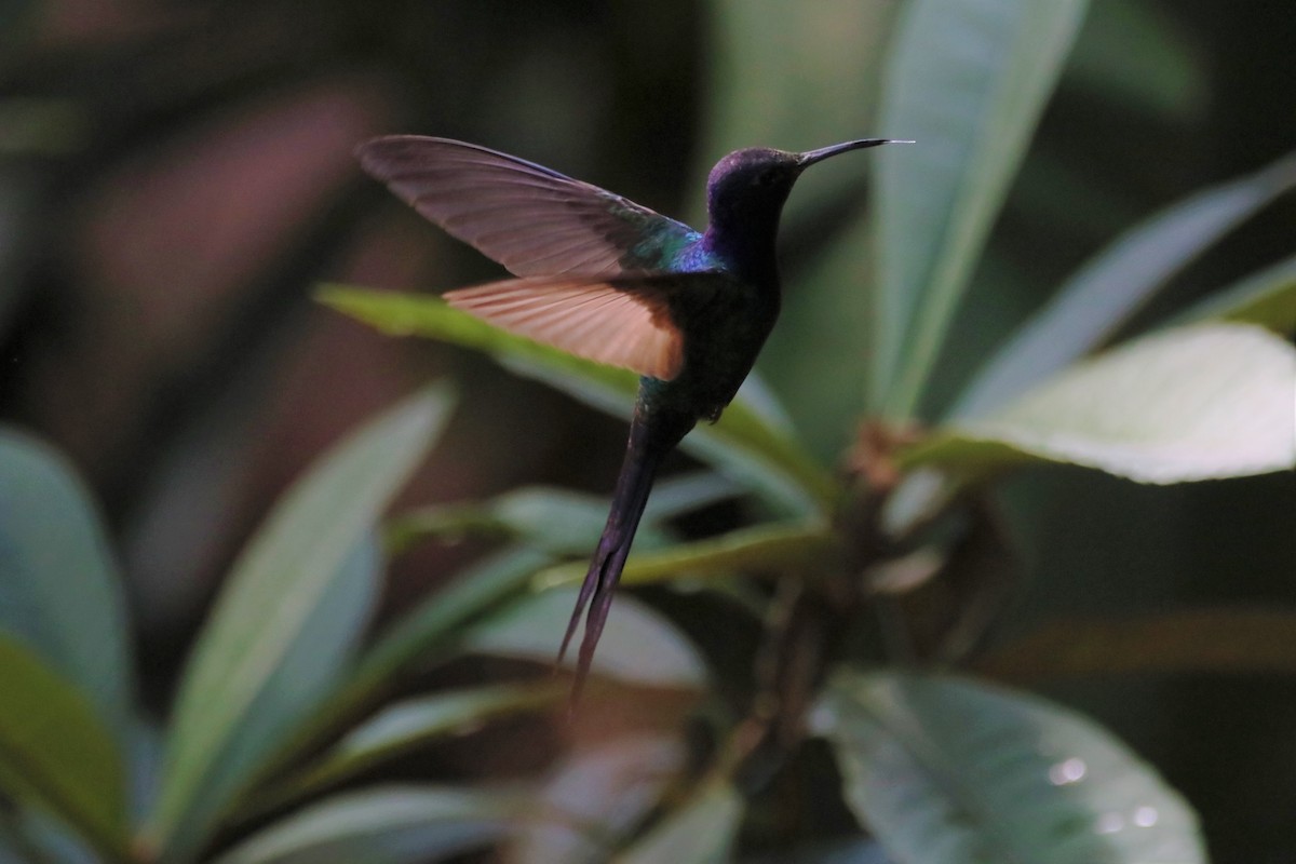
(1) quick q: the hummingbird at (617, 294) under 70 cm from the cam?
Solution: yes
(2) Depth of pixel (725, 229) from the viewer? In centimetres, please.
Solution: 41.5 cm
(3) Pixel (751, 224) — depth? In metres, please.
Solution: 0.408 m
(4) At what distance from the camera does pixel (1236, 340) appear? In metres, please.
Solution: 0.553 m
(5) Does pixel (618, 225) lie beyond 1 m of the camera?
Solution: no
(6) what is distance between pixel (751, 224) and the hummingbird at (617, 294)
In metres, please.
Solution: 0.042 m
